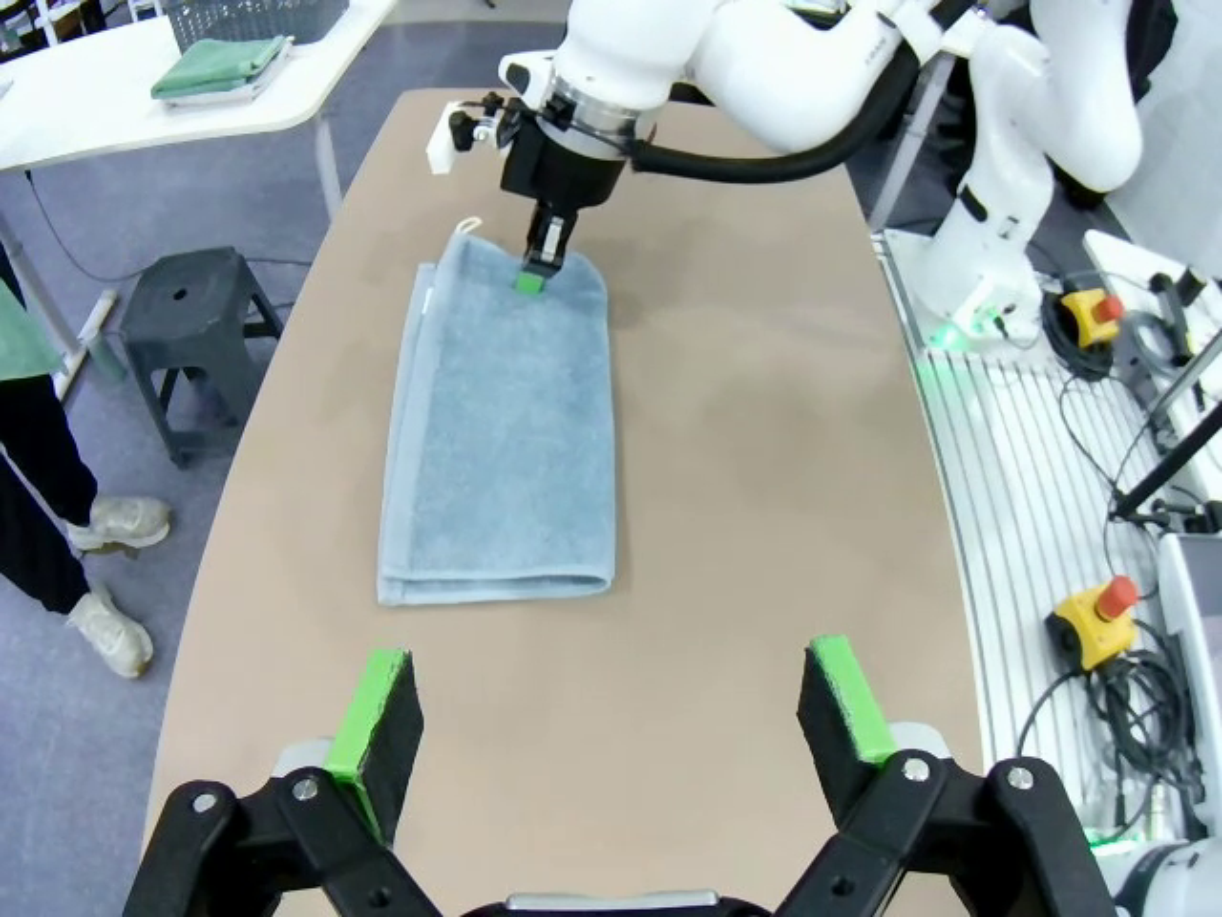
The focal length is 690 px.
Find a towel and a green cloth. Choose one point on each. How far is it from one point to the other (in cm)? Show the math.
Towel: at (499, 495), depth ≈ 51.4 cm
Green cloth: at (214, 65), depth ≈ 79.4 cm
Difference in the image plane ≈ 80.8 cm
Depth difference = 79.4 - 51.4 = 28.0 cm
Straight-line distance = sqrt(difference in the image plane^2 + depth difference^2) = sqrt(80.8^2 + 28.0^2) = 85.5 cm
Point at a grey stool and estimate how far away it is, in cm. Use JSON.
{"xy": [184, 319], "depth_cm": 119.4}
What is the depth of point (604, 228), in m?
0.69
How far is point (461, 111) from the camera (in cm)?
48.1
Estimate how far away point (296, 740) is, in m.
0.41
